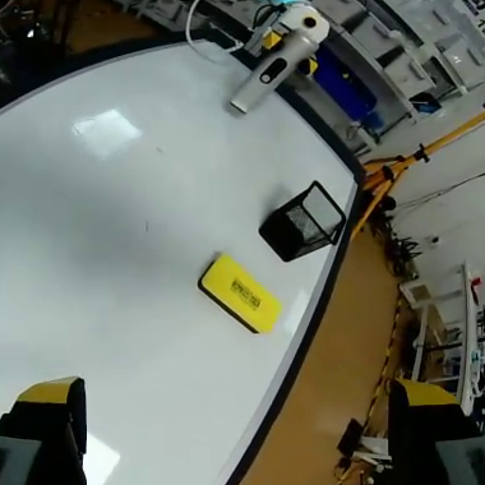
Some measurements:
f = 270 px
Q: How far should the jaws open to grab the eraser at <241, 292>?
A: roughly 5.4 cm
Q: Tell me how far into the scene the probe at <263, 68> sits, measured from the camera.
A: roughly 33.9 cm
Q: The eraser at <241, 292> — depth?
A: roughly 33.6 cm
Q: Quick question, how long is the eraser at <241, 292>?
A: roughly 11.6 cm
